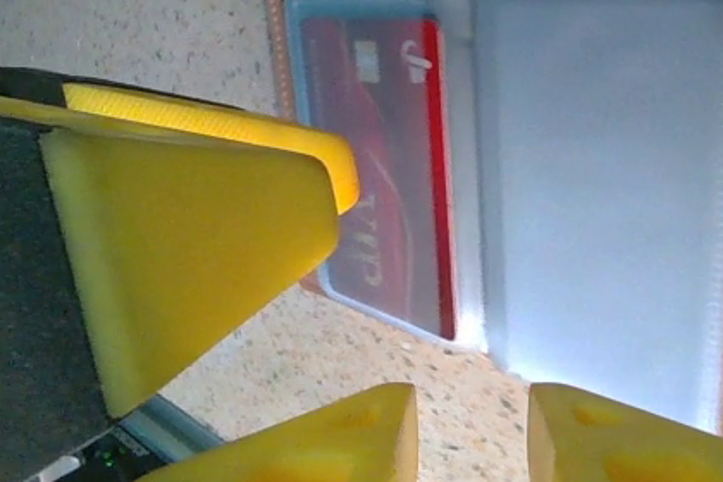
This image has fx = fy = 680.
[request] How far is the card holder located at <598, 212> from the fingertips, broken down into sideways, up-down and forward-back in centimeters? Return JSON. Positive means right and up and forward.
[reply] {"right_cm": 2.7, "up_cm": 0.0, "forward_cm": 5.6}
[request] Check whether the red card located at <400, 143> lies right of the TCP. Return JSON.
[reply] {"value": false}
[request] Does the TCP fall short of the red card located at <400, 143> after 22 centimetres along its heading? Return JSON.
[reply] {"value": false}
